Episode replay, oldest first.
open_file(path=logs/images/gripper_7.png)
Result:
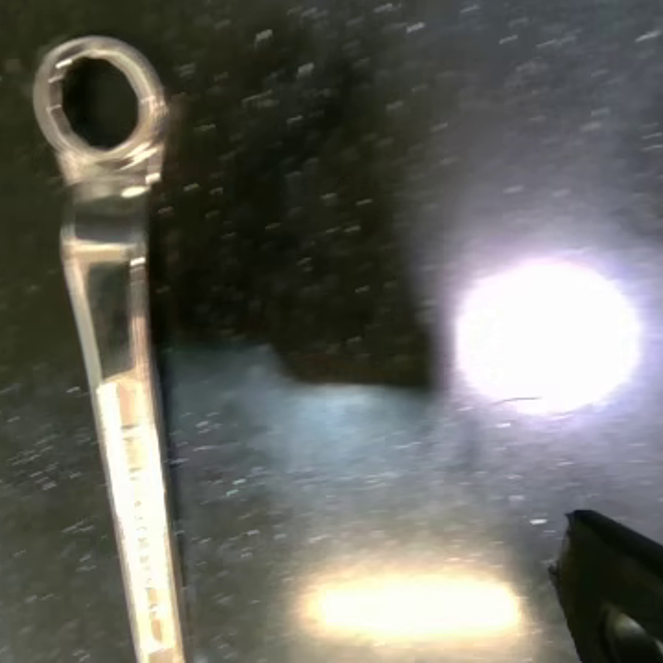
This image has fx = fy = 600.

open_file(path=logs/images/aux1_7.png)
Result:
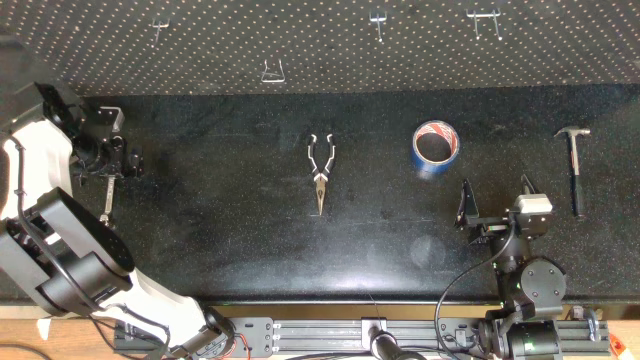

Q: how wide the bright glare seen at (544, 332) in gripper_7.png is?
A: ~3.9 cm
